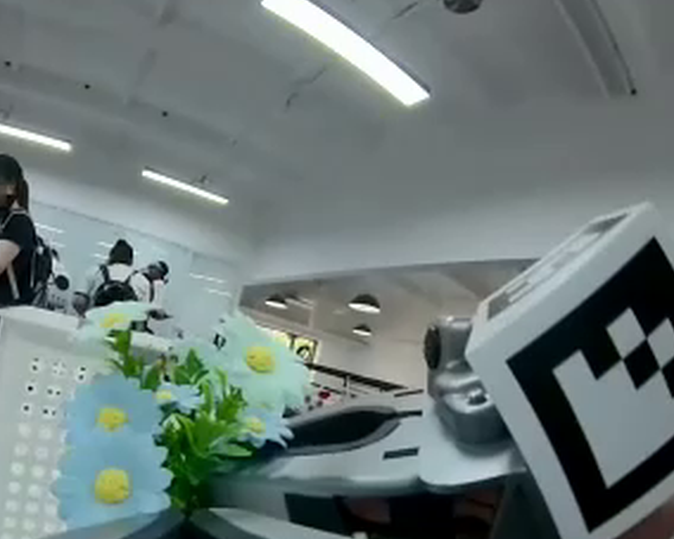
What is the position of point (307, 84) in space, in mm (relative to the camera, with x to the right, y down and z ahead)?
(-197, -1863, 3607)

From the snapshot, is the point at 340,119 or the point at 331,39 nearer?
the point at 331,39

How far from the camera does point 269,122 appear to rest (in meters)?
4.46

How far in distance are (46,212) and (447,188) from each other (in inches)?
204.16

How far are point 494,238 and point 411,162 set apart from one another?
138.4cm

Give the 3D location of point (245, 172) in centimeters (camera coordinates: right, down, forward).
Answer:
(-132.4, -153.5, 547.4)

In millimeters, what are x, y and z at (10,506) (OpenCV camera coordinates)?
(-208, 161, 137)

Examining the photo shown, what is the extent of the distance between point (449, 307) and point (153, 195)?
19.182 ft

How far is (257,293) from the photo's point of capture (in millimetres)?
5769

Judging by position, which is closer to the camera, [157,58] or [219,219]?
[157,58]

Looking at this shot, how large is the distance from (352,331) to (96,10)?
226.26 inches

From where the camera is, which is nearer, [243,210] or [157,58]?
[157,58]

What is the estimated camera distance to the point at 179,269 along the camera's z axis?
17.741 feet

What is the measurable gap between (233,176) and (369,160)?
2174 mm

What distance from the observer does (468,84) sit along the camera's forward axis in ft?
11.05

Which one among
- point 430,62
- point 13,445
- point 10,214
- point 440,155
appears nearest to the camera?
point 13,445

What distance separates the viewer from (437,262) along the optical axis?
3.67 meters

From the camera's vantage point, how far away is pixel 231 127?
15.071 ft

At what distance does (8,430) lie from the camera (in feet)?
0.48

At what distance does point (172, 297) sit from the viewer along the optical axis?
5.29 metres

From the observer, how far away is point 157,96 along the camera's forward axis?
397.0 cm

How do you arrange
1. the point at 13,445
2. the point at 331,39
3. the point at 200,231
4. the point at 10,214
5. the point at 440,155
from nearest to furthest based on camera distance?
the point at 13,445 < the point at 10,214 < the point at 331,39 < the point at 440,155 < the point at 200,231

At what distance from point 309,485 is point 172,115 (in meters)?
5.17
